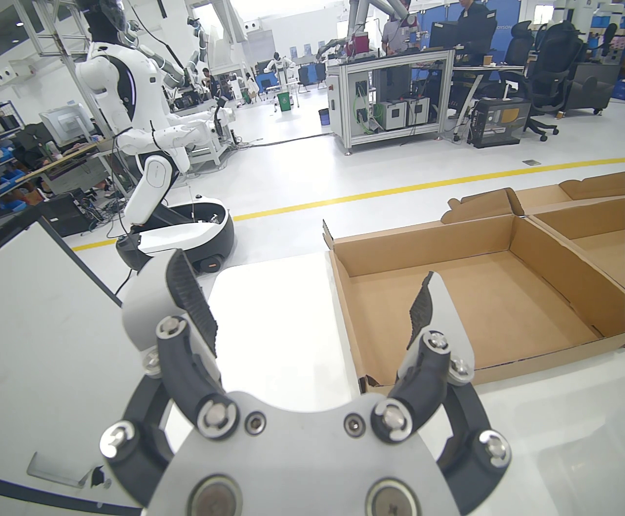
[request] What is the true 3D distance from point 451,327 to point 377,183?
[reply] 2.28 m
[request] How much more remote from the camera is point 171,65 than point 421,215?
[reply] Point 171,65 is farther by 0.88 m.
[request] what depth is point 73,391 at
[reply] The depth is 0.39 m.
